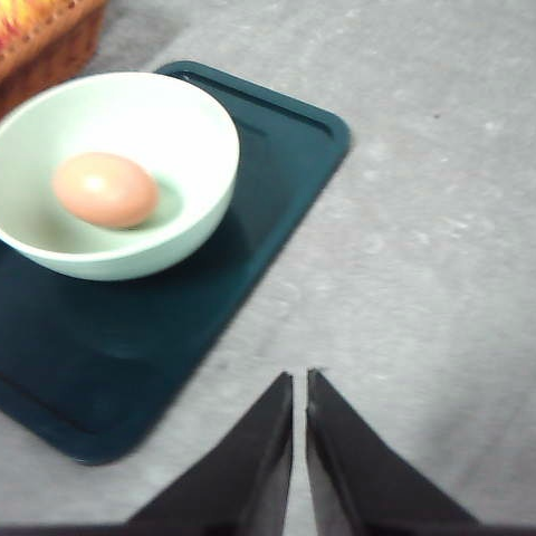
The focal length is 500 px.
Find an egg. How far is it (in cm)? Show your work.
Position in the image: (105, 189)
Edges: (99, 225), (111, 155)
Size in pixels = √((111 - 99)² + (225 - 155)²) = 71 px
Actual size ≈ 4.0 cm
Distance = focal length × actual size / size in pixels = 500 × 4.0 / 71 = 28.2 cm
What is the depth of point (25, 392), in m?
0.254
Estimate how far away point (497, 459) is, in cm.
24.6
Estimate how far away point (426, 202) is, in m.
0.329
